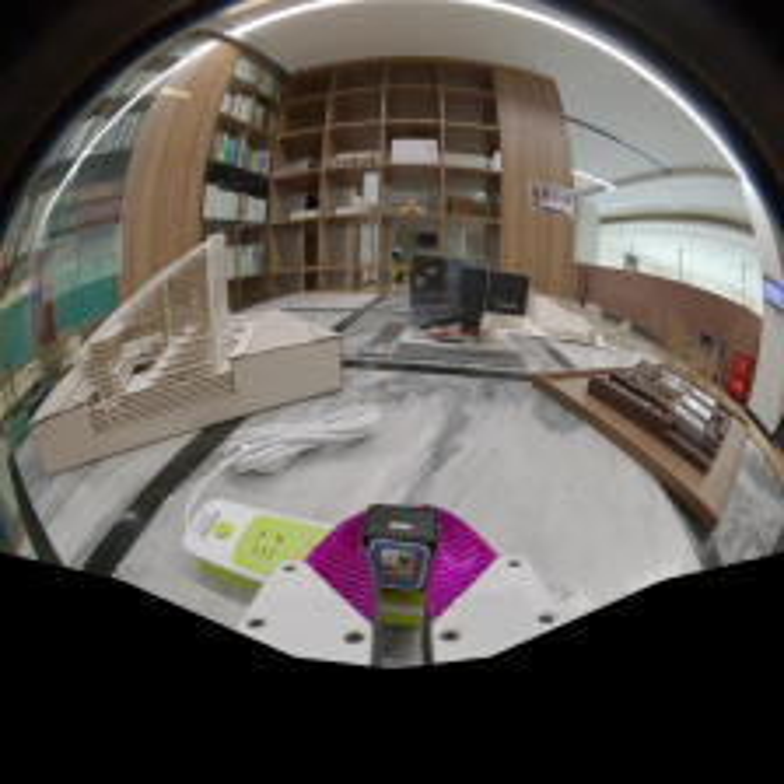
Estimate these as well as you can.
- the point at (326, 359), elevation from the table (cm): 5
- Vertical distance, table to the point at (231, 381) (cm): 6
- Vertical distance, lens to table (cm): 20
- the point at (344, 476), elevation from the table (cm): 0
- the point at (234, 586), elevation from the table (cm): 0
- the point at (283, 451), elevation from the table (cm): 2
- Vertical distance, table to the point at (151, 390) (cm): 7
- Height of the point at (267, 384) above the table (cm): 4
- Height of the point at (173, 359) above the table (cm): 10
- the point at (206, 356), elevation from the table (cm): 10
